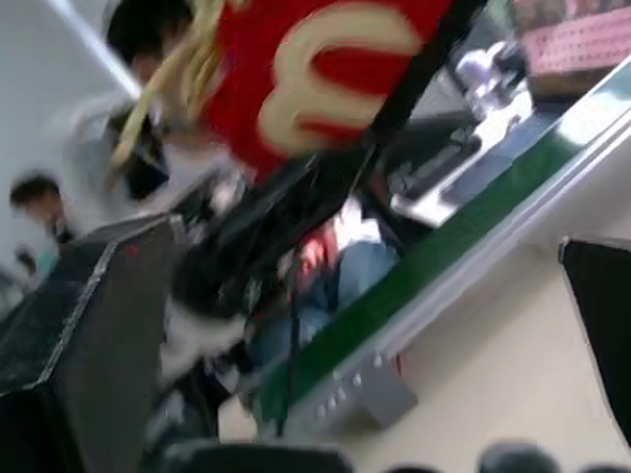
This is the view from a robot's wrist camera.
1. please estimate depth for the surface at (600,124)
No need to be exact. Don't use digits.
five hundred ten millimetres
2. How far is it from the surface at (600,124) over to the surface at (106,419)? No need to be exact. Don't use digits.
five hundred twenty-six millimetres
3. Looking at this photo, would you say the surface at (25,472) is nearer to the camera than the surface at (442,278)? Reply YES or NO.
YES
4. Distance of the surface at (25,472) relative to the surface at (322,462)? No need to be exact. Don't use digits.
thirty-four millimetres
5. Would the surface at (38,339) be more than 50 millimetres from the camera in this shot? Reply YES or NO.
YES
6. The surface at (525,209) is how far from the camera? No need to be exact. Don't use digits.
four hundred eighty-one millimetres
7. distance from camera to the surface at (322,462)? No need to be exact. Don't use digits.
forty-nine millimetres
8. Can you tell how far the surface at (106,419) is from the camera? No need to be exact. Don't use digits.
seventy-one millimetres
